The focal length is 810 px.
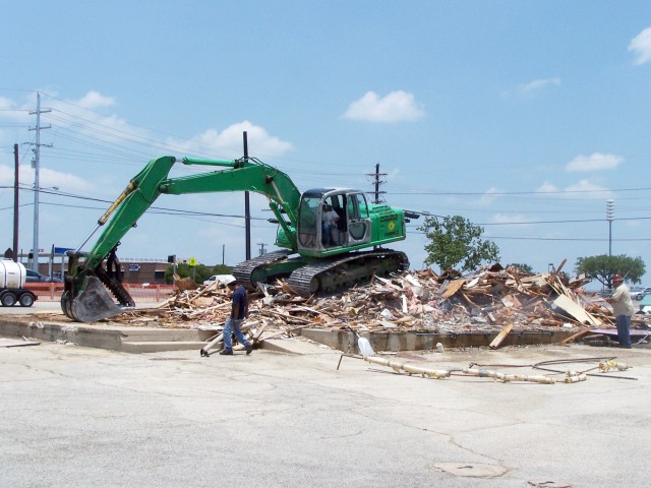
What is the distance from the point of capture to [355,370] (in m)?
14.3

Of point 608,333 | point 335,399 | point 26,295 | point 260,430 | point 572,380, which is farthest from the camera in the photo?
point 26,295

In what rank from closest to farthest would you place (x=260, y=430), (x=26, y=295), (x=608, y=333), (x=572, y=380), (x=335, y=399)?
(x=260, y=430)
(x=335, y=399)
(x=572, y=380)
(x=608, y=333)
(x=26, y=295)

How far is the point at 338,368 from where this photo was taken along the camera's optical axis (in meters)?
14.3

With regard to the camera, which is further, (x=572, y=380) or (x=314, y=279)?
(x=314, y=279)

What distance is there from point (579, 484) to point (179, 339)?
1117cm

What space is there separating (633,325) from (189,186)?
493 inches

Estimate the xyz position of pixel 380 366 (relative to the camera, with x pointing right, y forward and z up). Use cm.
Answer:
(102, 1497, -226)

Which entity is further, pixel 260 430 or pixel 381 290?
pixel 381 290

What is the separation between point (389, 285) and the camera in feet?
71.1

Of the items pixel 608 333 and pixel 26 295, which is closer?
pixel 608 333

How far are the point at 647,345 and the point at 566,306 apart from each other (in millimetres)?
2336

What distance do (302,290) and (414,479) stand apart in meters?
13.5

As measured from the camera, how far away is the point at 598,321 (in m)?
21.8

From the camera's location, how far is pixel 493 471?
7199mm

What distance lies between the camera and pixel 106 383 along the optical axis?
1161 cm

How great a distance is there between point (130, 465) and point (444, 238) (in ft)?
144

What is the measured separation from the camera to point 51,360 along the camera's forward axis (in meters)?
14.4

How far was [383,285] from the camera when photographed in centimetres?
2188

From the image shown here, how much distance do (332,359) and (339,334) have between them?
3.96 feet

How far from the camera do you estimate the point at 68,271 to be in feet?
60.9

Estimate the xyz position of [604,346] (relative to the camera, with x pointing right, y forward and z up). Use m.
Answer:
(6.87, 19.98, -2.51)

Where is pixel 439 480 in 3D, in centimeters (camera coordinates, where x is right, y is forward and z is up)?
(96, 682, -199)
